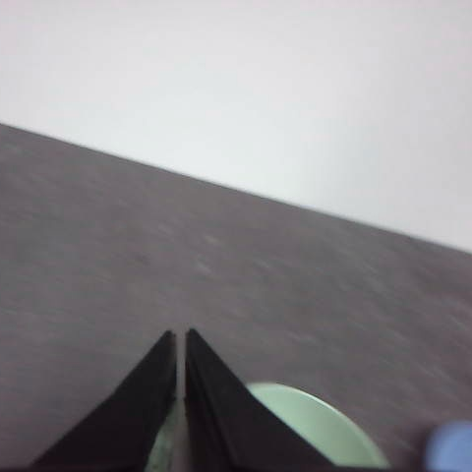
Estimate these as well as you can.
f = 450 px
<question>In which lateral direction, left or right, does the green bowl located at [319, 423] sit relative to the gripper?</question>
<answer>right</answer>
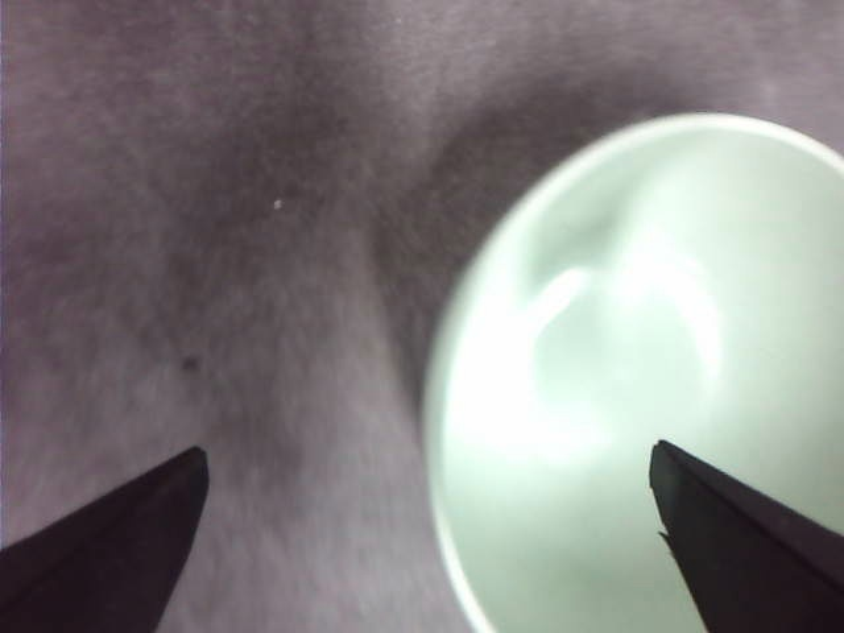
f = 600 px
<question>In which lateral direction, left or right, does the green bowl located at [654, 297] sit relative to the gripper?</question>
<answer>right</answer>
